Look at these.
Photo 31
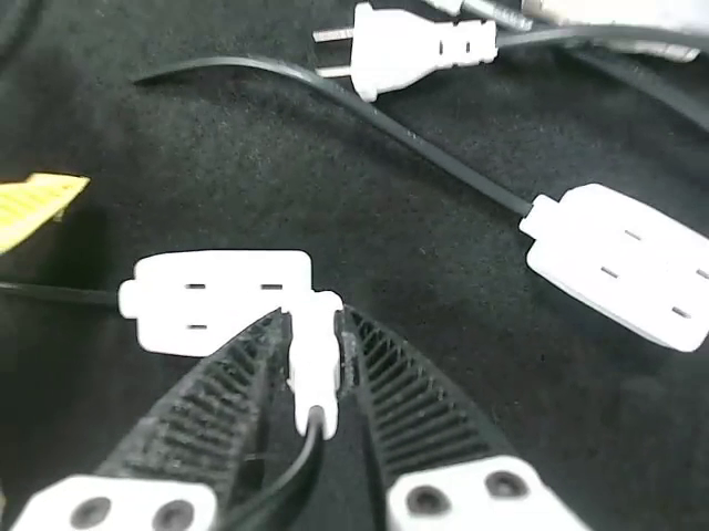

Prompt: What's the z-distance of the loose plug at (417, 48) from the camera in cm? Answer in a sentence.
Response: The depth is 13.5 centimetres.

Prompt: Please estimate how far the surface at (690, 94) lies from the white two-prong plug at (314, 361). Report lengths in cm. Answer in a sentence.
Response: The distance is about 13.3 centimetres.

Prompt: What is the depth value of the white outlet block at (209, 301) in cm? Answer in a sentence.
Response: I'd estimate 14.8 centimetres.

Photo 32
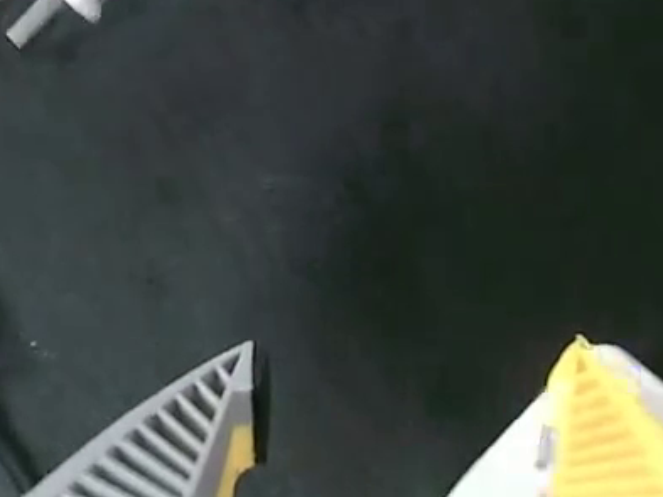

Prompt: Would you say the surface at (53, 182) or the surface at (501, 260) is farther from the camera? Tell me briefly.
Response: The surface at (53, 182), I'd say.

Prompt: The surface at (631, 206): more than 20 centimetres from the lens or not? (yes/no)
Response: no

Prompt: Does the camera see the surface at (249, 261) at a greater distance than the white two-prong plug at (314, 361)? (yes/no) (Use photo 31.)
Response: yes

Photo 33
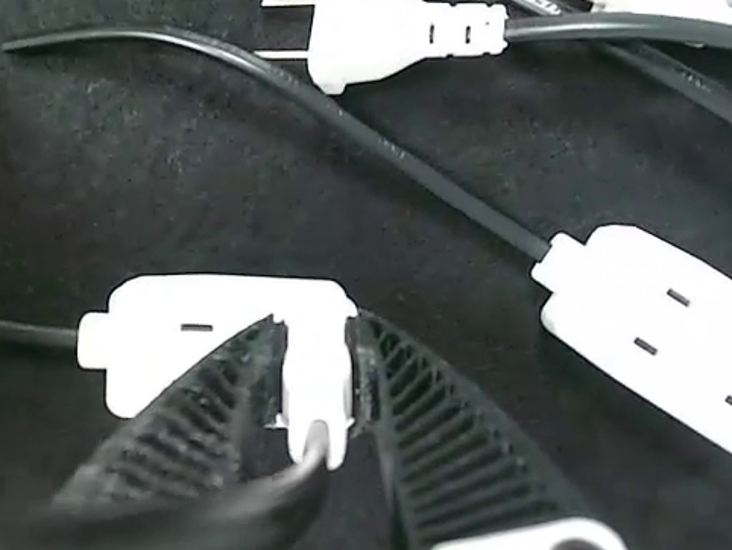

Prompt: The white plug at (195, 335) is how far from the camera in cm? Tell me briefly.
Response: Depth: 13.7 centimetres.

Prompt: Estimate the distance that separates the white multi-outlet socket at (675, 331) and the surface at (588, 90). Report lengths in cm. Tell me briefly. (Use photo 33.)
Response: ~5.4 centimetres

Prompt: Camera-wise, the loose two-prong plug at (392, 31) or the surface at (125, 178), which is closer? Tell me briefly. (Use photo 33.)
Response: The loose two-prong plug at (392, 31).

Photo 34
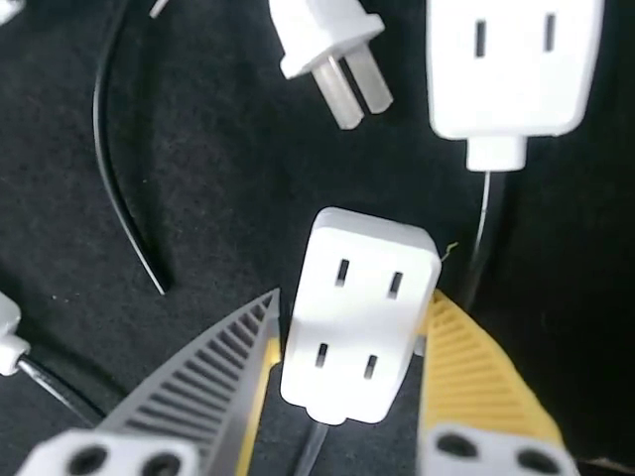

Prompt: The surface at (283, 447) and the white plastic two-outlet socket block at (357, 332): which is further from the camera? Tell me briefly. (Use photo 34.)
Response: The surface at (283, 447).

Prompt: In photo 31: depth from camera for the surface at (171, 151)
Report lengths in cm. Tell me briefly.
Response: About 15.7 centimetres from the camera.

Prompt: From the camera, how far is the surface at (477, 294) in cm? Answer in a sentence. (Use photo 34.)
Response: The camera is 11.6 centimetres from the surface at (477, 294).

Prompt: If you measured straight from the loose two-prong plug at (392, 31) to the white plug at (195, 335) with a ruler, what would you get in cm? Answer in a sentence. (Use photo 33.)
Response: The distance is about 7.1 centimetres.

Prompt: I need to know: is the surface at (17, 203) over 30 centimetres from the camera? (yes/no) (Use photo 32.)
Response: no

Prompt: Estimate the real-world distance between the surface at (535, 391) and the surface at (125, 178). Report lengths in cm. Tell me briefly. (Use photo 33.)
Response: roughly 10.3 centimetres

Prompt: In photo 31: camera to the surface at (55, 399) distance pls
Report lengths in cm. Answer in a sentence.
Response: Its depth is about 16.5 centimetres.

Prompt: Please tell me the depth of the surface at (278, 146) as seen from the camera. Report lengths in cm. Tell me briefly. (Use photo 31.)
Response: Looks like 15.5 centimetres.

